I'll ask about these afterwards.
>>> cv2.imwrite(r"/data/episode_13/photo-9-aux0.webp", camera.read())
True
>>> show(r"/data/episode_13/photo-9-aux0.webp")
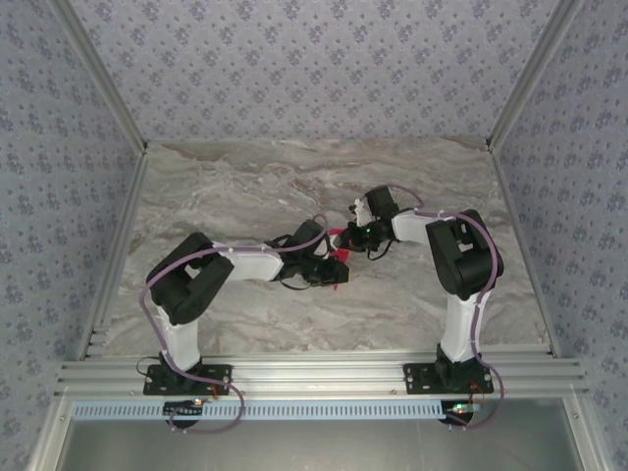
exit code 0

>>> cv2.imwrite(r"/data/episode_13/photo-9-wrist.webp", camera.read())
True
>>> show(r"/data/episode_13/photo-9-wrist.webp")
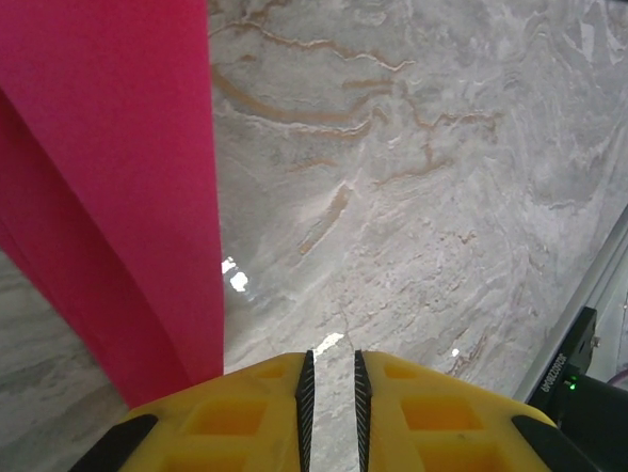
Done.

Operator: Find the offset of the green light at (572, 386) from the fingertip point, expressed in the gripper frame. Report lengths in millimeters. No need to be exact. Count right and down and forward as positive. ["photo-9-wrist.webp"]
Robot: 186, 186, 167
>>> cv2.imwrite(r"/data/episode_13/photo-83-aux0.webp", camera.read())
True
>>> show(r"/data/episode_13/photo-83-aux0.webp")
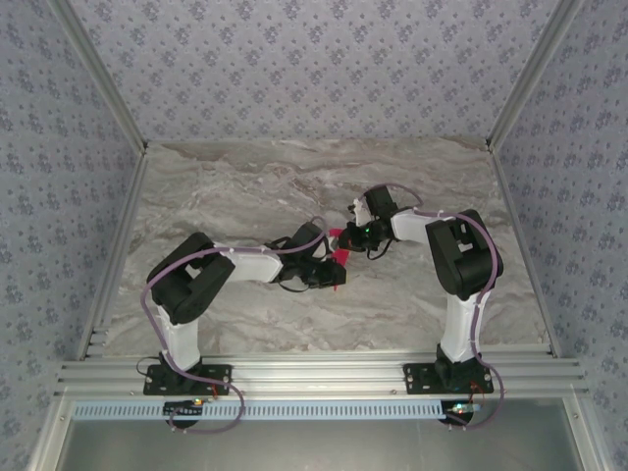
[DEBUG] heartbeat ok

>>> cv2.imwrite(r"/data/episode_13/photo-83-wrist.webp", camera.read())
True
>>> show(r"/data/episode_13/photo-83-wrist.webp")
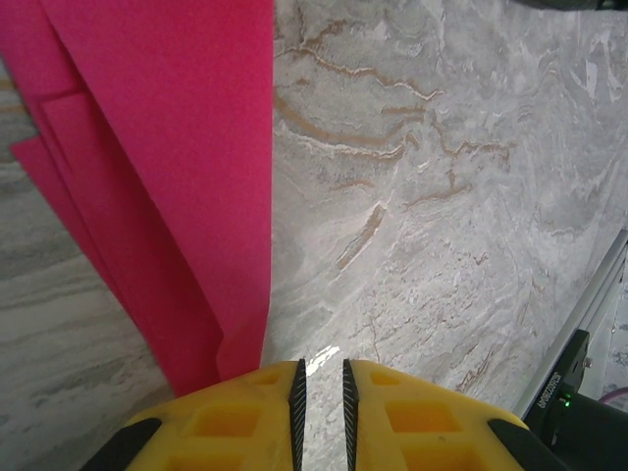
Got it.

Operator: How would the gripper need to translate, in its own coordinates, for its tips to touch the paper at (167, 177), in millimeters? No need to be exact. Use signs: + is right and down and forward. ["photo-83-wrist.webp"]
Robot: -28, -52, -2
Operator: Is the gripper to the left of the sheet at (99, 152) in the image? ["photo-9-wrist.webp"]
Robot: no
